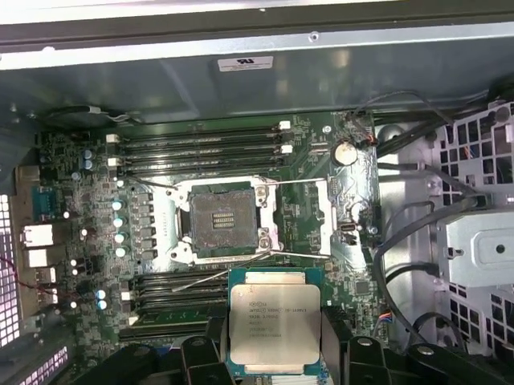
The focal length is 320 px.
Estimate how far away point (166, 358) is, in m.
0.102
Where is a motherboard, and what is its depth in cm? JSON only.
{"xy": [154, 208], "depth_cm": 28.7}
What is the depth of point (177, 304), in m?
0.286
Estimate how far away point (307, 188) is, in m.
0.291
